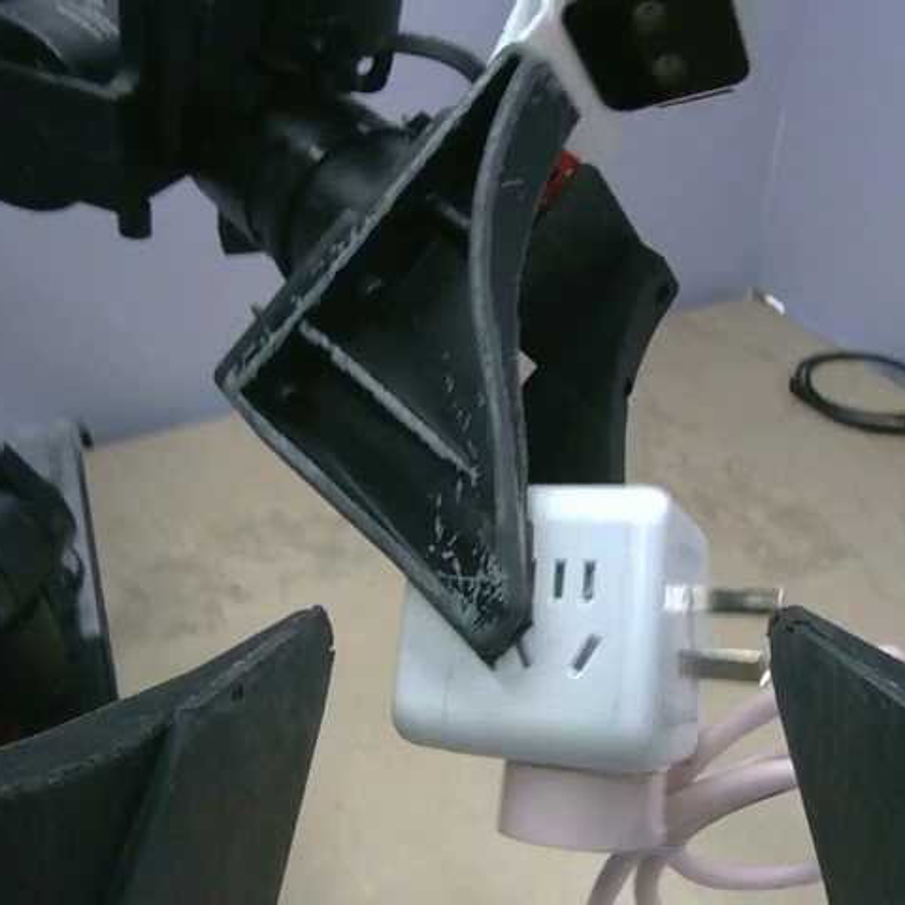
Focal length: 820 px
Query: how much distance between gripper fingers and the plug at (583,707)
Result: It measures 2.5 centimeters.
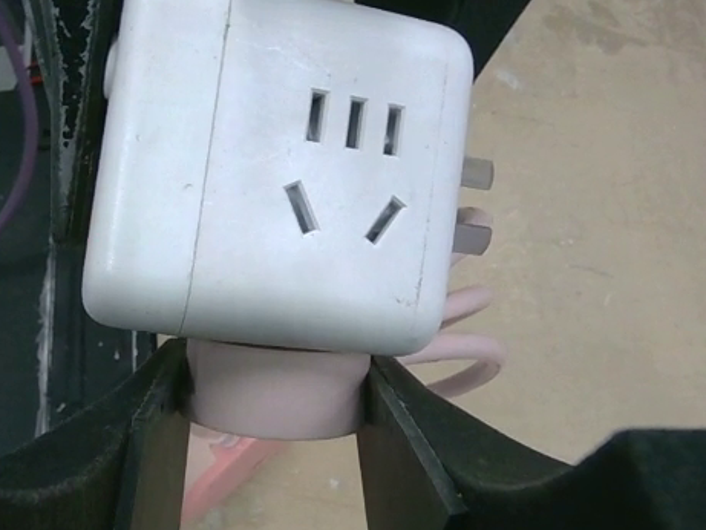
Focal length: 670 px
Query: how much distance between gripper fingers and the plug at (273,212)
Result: It measures 5.5 centimeters.
